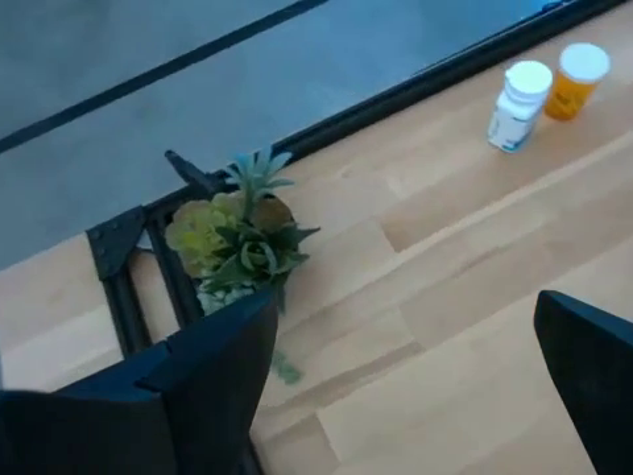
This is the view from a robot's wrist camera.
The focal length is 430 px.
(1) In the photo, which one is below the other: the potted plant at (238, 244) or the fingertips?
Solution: the fingertips
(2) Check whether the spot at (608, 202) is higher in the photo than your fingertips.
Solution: yes
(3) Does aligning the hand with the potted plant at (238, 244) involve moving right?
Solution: no
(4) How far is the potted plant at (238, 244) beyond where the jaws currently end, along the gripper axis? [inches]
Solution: about 8.5 in
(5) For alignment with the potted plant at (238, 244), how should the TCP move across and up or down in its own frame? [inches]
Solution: left 4.4 in, down 2.4 in
